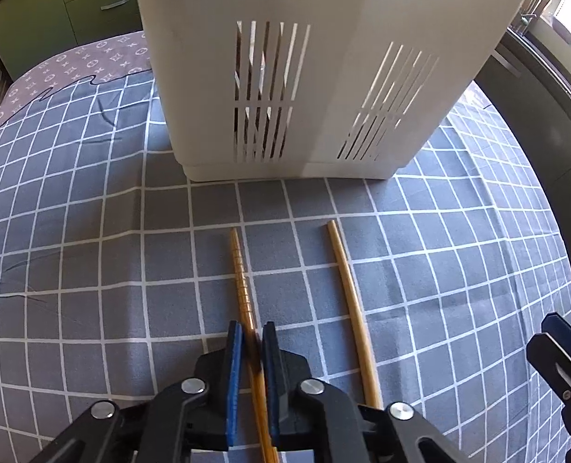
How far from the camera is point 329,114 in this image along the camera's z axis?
12.0cm

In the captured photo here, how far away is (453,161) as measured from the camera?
0.682 feet

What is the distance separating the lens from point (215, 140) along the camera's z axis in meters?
0.127

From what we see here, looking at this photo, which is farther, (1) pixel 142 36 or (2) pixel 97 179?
(1) pixel 142 36

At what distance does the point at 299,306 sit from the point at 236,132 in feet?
0.285

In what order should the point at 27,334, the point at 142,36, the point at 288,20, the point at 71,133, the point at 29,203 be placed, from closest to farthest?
the point at 288,20 < the point at 27,334 < the point at 29,203 < the point at 71,133 < the point at 142,36

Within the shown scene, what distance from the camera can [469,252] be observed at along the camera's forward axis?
171 millimetres

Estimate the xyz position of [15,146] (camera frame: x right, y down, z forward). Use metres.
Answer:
(-0.219, -0.081, 0.152)

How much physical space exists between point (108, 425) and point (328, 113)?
13.8 centimetres

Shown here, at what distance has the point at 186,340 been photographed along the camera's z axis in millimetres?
120

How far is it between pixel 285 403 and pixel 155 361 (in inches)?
2.90

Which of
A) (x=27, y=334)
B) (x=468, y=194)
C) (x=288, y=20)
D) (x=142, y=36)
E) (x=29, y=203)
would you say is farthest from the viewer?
(x=142, y=36)

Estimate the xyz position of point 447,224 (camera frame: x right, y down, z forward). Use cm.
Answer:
(11.2, -0.8, 17.7)

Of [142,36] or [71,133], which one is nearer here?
[71,133]

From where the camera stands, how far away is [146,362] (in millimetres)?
112

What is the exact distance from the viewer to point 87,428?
47 millimetres

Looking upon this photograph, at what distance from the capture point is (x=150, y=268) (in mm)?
132

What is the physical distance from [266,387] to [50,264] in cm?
13.7

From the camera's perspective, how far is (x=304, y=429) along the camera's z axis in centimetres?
6.5

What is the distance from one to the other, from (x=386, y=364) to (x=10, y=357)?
209 millimetres

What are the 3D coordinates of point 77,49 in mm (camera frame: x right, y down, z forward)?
(-227, -224, 218)

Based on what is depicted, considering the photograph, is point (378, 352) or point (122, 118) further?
point (122, 118)

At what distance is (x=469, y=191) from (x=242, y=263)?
0.186 metres
